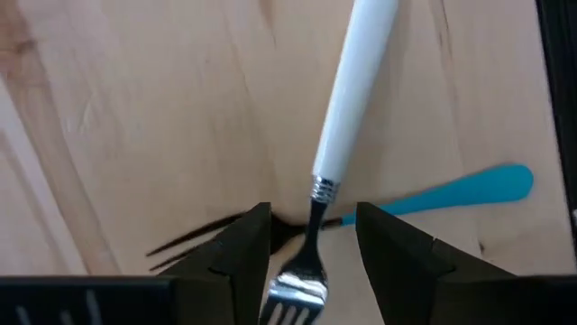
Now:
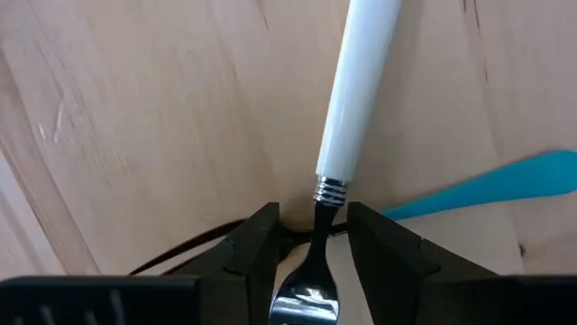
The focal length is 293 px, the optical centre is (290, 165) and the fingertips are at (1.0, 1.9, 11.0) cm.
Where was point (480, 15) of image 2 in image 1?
[452, 45]
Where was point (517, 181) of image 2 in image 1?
[479, 188]
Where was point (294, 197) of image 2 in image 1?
[291, 194]
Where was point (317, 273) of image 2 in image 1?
[311, 261]
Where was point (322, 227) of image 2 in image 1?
[315, 221]
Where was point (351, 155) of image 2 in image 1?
[343, 159]
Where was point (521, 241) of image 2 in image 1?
[481, 241]
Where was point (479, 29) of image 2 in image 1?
[451, 55]
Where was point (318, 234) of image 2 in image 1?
[312, 227]
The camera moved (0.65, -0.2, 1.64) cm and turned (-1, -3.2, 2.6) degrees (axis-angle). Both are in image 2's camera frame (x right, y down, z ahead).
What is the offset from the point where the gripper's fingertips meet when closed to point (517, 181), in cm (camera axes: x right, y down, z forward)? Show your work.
In image 1: (479, 188)
Lens distortion: small, but there's too little parallax to triangulate reliably
Depth by eye ≈ 11.8 cm
Right of the camera ≈ 9.3 cm
Down from the camera ≈ 0.7 cm
Offset = (right, down, depth) - fingertips = (9.3, 0.7, 11.8) - (1.0, 1.9, 11.0) = (8.3, -1.2, 0.8) cm
Between the fingers? no
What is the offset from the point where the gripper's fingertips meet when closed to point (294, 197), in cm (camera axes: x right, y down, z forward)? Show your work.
In image 1: (291, 194)
Lens distortion: small
Without the rotation = (291, 194) rotated by (1, 3.2, -2.6) degrees = (309, 188)
Disparity in x = 309 - 294 = 15 px
Pixels from centre = 309 - 290 = 19 px
Depth = (focal length × move right - pixels from centre × move ahead) / disparity = (293 × 0.65 - 19 × 1.64) / 15 = (190.45 - 31.16) / 15 = 159.29 / 15 = 10.6 cm
Right of the camera = (x - centre x) × depth / focal length = (294 - 290) × 10.6 / 293 = 0.1 cm
Down from the camera = (y - centre y) × depth / focal length = (197 - 165) × 10.6 / 293 = 1.2 cm
Offset = (right, down, depth) - fingertips = (0.1, 1.2, 10.6) - (1.0, 1.9, 11.0) = (-0.9, -0.7, -0.4) cm
Between the fingers? yes
